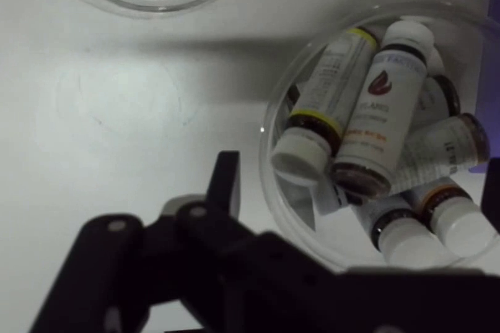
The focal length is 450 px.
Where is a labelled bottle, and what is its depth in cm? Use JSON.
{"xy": [368, 155], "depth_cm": 17.1}
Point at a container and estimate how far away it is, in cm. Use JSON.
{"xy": [490, 72], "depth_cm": 25.2}
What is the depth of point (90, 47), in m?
0.23
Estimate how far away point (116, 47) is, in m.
0.23
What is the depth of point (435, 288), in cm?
9.2
